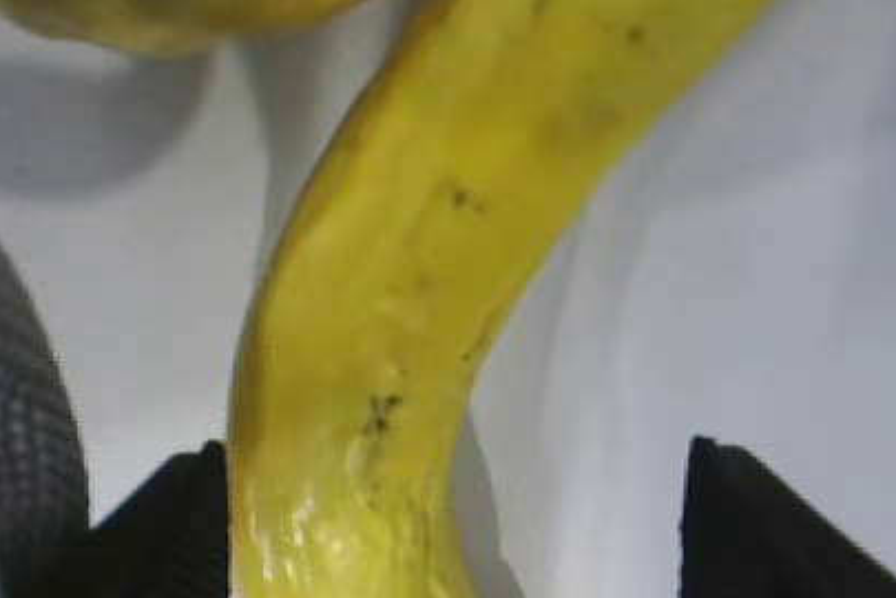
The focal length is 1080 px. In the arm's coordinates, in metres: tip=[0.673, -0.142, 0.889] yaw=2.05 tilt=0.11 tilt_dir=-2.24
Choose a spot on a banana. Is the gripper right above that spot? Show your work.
Banana: pixel (414, 404)
Spot straight below the gripper: (456, 399)
Offset right in the image ≈ -0.006 m
Offset up in the image ≈ 0.000 m
Image right, in the arm's axes = (cos(yaw), sin(yaw)) = (cos(2.05), sin(2.05)) = (-0.461, 0.887)
Image up, in the arm's axes = (-sin(yaw), cos(yaw)) = (-0.887, -0.461)
Move = offset right × image right + offset up × image up = -0.006 × (-0.461, 0.887) + 0.000 × (-0.887, -0.461) = (0.003, -0.005) m
New position = tip + move = (0.673, -0.142) + (0.003, -0.005) = (0.676, -0.147) m
Length of the move = √(0.003² + (-0.005)²) = 0.006 m
Lined up (within 0.02 m)? 0.006 < 0.02, so yes
